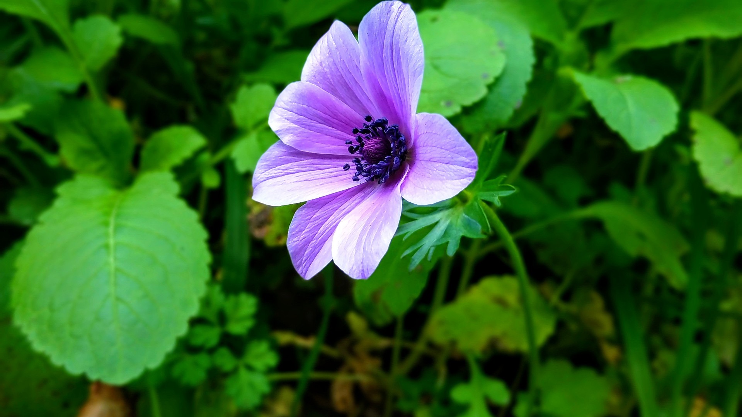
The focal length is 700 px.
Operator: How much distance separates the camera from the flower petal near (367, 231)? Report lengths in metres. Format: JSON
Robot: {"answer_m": 0.154}
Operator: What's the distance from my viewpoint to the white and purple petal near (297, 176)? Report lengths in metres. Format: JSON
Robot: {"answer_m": 0.173}
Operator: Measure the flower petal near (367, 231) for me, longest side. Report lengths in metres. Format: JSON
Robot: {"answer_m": 0.025}
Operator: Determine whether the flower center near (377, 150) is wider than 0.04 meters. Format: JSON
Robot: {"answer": false}
